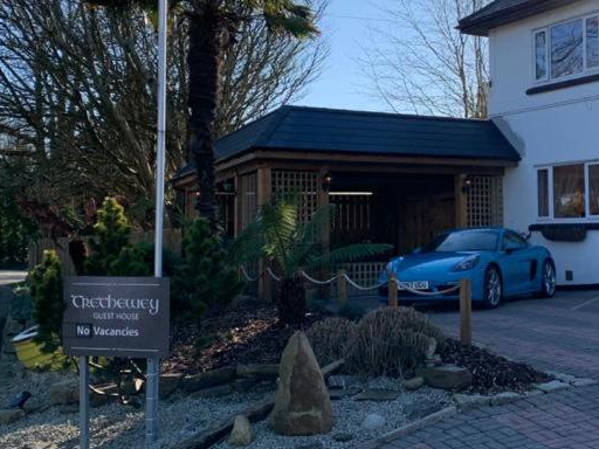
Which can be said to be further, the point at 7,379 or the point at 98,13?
the point at 98,13

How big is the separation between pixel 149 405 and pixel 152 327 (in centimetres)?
67

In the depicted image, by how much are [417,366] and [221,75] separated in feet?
62.8

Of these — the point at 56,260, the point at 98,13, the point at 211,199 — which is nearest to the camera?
the point at 56,260

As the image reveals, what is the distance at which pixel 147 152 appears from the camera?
2575cm

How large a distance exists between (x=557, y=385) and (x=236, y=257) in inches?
168

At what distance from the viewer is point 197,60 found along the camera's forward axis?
47.0ft

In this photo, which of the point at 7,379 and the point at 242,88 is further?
the point at 242,88

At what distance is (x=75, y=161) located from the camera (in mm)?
25682

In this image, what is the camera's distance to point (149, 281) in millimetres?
6658

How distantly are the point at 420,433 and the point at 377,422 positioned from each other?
347mm

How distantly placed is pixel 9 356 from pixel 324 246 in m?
5.44

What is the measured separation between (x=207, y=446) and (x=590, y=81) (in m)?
13.0

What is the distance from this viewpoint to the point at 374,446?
6131 mm

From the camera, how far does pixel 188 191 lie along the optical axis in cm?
2394

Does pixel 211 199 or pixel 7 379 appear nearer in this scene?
pixel 7 379

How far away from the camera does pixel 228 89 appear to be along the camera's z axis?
25915 millimetres

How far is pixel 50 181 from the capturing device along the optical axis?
2624 centimetres

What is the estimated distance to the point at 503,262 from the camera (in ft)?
44.6

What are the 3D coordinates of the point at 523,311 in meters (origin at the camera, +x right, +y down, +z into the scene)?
(3.49, 1.37, 12.83)

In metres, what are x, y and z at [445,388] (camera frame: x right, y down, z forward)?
(1.26, 1.42, 7.20)

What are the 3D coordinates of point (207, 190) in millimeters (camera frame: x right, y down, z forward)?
(-1506, -584, 14271)

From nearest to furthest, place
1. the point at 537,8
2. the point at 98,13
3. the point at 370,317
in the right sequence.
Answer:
the point at 370,317 → the point at 537,8 → the point at 98,13
